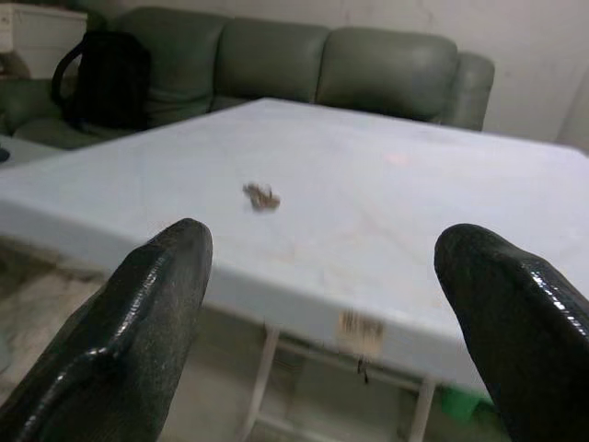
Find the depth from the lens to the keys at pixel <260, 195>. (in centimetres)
39.5 cm.
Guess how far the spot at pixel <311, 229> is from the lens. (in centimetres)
34.8 cm.
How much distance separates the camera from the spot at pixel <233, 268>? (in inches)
11.2 in.
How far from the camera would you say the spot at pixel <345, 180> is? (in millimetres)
481 mm.
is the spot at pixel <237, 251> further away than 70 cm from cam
No.
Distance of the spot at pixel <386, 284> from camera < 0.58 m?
Yes.
